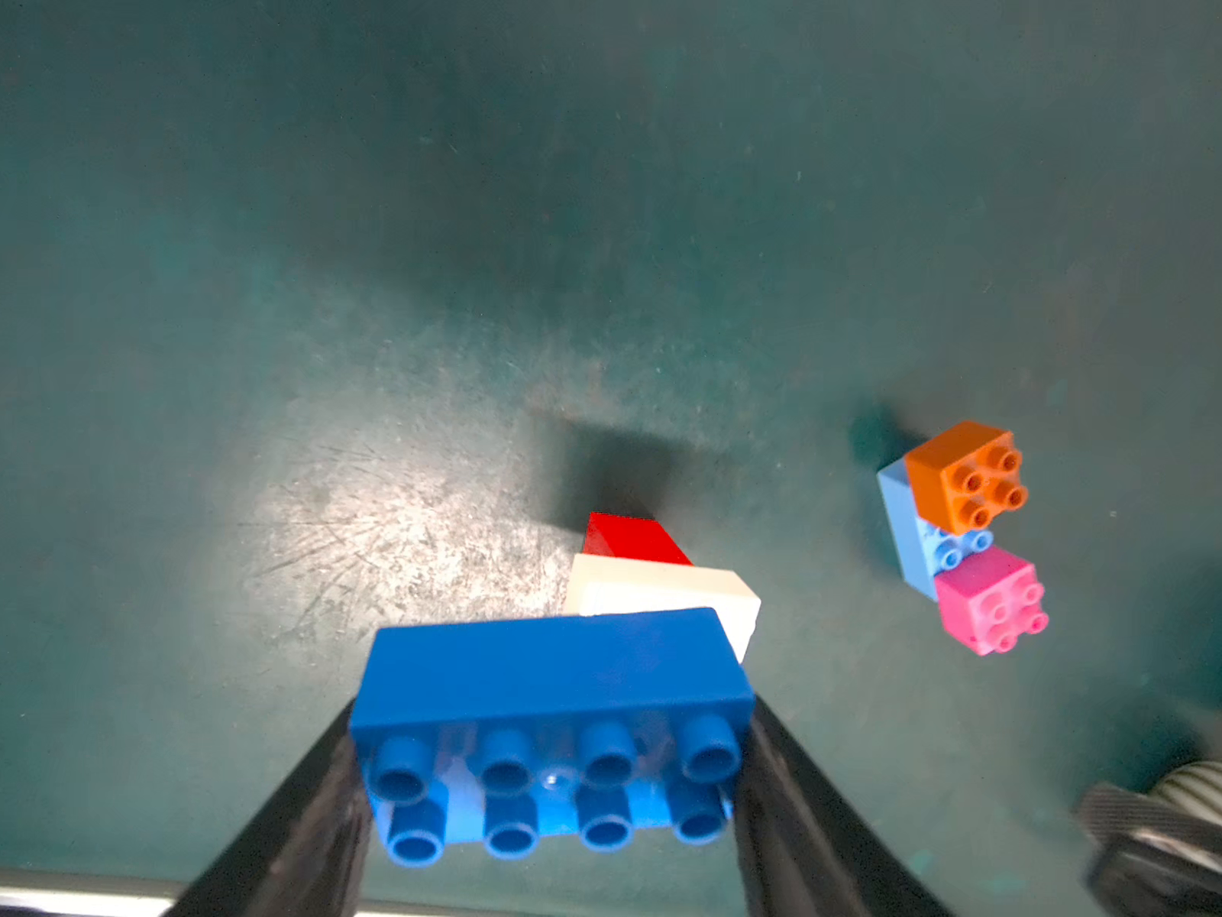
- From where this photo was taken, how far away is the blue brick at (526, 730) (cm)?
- Approx. 7.8 centimeters
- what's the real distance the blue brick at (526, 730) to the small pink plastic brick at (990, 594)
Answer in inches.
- Approx. 8.9 inches
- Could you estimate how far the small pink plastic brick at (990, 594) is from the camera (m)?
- Approx. 0.210 meters
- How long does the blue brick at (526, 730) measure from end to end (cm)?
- Approx. 6.1 centimeters
